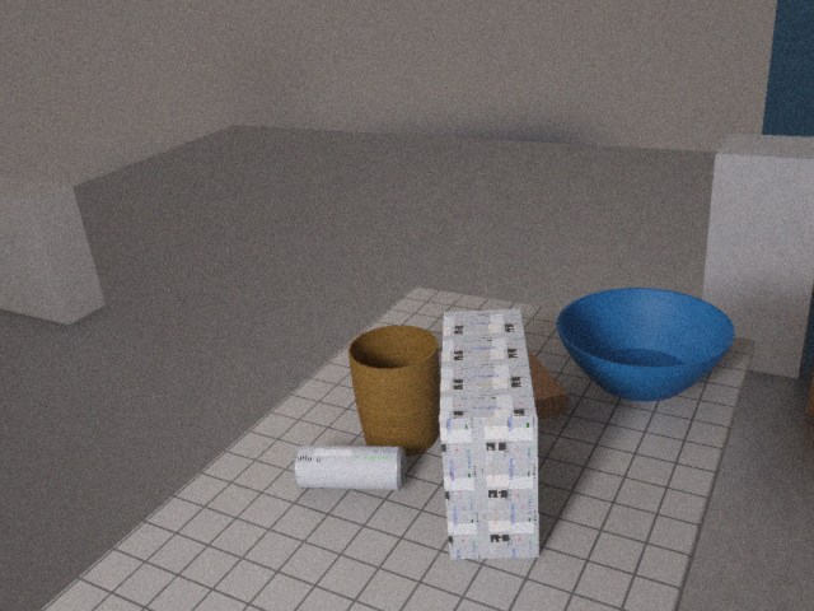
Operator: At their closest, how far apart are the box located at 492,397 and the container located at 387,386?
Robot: 1.1 centimetres
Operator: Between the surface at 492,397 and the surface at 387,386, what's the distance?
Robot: 20.3 centimetres
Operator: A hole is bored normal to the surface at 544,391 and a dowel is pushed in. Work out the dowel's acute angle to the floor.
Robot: 89 deg
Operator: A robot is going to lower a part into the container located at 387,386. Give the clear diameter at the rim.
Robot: 11.1 centimetres
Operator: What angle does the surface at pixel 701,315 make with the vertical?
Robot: 23 deg
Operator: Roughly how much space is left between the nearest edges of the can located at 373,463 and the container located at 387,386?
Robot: 2.5 centimetres
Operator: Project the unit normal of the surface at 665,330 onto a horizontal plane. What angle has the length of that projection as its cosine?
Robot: 36 deg
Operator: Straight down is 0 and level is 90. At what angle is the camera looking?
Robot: 64 deg
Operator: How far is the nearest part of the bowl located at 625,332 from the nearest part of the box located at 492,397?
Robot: 9.9 centimetres
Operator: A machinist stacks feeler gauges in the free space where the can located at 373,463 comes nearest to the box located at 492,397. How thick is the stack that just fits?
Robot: 5.6 centimetres
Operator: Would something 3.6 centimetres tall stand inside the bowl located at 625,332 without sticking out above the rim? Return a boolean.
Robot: true
